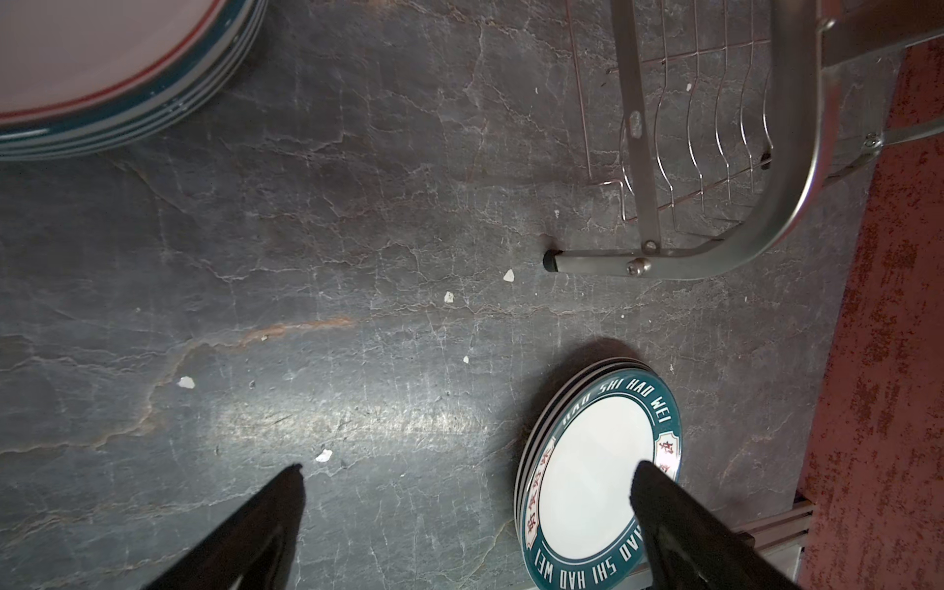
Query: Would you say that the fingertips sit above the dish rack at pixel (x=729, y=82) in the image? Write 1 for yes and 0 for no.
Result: 0.
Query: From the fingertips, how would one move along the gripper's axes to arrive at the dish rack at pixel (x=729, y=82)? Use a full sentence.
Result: The dish rack at pixel (x=729, y=82) is 0.255 meters right, 0.113 meters up and 0.313 meters forward.
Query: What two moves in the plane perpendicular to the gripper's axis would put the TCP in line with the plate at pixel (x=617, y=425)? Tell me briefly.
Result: You'd move 0.132 meters right and 0.142 meters down.
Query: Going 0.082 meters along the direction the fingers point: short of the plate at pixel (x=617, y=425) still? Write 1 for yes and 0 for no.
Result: 1
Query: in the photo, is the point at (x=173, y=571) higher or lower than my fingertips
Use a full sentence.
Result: The point at (x=173, y=571) is lower in the photo.
